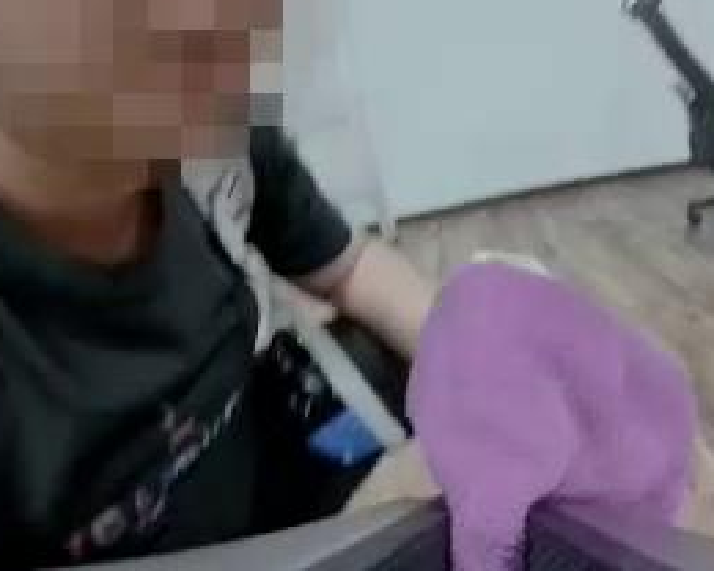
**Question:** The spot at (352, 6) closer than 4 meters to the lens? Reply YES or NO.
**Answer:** YES.

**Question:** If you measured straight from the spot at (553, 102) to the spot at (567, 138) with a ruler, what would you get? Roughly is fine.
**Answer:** Approximately 0.2 meters.

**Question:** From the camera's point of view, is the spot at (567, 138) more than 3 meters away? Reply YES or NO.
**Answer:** NO.

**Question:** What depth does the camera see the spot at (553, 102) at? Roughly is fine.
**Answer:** Approximately 2.0 meters.

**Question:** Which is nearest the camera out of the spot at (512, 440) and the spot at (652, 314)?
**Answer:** The spot at (512, 440).

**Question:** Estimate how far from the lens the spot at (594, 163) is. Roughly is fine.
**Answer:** Approximately 2.1 meters.

